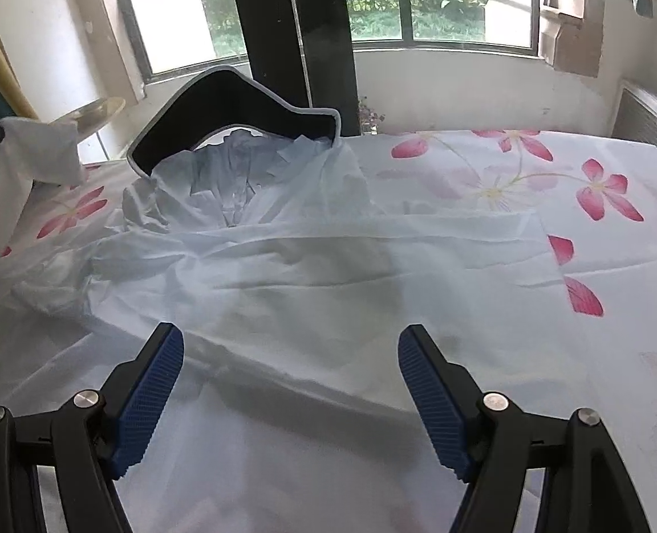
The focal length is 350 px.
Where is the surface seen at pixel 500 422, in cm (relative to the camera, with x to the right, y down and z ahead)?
(4.1, 3.7, 7.1)

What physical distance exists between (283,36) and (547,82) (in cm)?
176.9

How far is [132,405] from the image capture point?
2.84 inches

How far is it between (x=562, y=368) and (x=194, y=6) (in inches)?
79.54

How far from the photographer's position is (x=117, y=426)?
0.211 ft

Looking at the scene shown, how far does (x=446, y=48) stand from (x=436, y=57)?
3.09 inches

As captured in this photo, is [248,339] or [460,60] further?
[460,60]

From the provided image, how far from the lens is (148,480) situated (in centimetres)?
15.4

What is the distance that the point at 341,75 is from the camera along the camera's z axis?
399 millimetres

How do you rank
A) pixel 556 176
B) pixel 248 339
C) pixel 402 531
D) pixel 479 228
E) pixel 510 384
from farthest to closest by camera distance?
pixel 556 176
pixel 479 228
pixel 248 339
pixel 510 384
pixel 402 531

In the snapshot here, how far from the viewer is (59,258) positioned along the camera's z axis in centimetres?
29.2

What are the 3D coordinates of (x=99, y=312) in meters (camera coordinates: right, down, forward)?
(-0.178, 0.040, 0.234)

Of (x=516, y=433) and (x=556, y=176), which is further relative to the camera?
(x=556, y=176)

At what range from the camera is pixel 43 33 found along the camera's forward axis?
3.111ft

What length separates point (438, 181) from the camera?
31.3cm

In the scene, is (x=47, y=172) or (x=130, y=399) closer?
(x=130, y=399)

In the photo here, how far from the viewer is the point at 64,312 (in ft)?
0.771

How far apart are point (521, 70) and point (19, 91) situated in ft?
6.447

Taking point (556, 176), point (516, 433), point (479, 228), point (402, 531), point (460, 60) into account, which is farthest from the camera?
point (460, 60)

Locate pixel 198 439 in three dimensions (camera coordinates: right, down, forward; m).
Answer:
(-0.071, 0.101, 0.175)

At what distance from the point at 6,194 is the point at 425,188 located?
416 millimetres

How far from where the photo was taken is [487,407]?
76 mm

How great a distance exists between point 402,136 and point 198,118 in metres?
0.241
